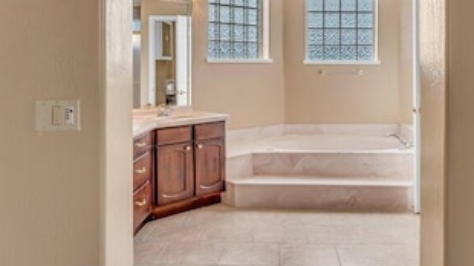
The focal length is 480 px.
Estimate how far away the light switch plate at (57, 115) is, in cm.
175.6
